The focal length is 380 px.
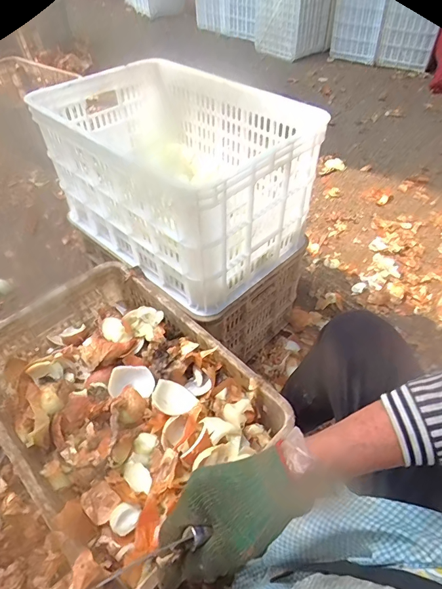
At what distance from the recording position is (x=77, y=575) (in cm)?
24.2

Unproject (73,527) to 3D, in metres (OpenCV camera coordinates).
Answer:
(-0.199, 0.314, 0.509)

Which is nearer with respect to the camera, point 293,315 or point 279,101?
point 279,101

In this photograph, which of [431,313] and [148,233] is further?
[431,313]

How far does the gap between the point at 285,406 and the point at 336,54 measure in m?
1.950

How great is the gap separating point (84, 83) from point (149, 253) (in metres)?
0.430

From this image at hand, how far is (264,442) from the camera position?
613 mm

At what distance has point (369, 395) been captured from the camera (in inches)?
18.49

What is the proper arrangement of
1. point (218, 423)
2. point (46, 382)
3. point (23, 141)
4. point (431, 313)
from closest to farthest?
1. point (218, 423)
2. point (46, 382)
3. point (431, 313)
4. point (23, 141)

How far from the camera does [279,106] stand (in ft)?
2.504

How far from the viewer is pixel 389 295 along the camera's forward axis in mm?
1039

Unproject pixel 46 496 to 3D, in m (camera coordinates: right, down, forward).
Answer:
(-0.243, 0.280, 0.526)

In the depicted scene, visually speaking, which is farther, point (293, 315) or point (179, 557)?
point (293, 315)

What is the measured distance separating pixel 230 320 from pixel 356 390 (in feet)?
1.261

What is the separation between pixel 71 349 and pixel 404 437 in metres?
0.581

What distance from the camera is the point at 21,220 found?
147.0 cm

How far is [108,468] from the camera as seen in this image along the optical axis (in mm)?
583

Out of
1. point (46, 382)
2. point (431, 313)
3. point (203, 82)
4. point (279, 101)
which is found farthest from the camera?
point (431, 313)

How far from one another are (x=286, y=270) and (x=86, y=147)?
19.48 inches

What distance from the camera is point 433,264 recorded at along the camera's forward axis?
1109 millimetres

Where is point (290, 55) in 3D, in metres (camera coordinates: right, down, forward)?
(0.415, -1.435, 2.272)

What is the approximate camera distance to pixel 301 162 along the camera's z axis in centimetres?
73.1

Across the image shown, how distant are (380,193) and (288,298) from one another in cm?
58.5
